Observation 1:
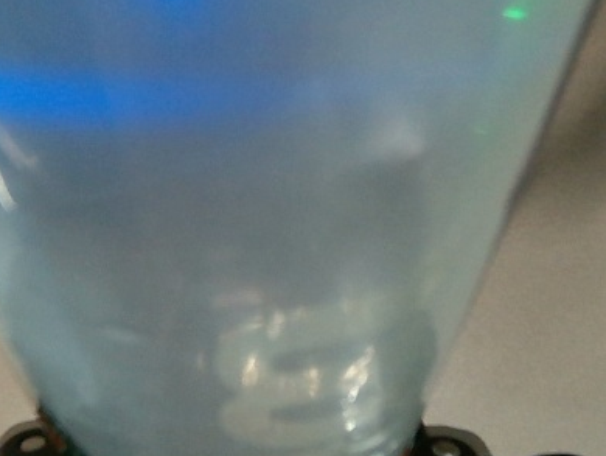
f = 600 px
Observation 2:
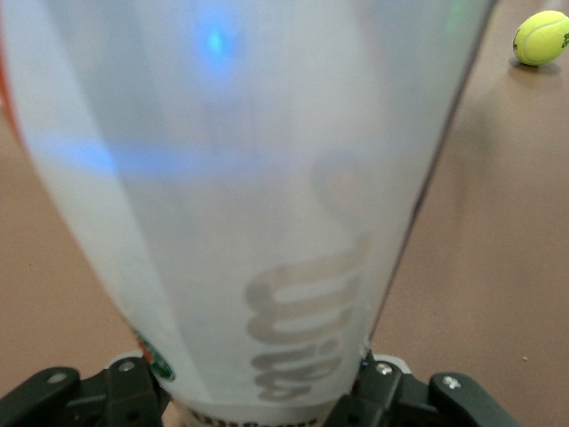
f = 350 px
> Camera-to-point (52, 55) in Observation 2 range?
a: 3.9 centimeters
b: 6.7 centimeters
b
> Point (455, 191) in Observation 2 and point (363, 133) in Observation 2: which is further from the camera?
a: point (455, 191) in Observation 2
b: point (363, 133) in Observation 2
a
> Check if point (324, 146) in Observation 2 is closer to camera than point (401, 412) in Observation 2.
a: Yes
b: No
a
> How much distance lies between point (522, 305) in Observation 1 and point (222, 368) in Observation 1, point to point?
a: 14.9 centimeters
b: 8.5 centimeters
b
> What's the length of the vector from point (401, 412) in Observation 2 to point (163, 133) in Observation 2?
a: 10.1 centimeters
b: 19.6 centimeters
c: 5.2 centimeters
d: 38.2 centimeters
a
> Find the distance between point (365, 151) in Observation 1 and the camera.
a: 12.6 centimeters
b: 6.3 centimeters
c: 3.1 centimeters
a
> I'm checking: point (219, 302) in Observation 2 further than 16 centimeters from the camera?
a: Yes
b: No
b
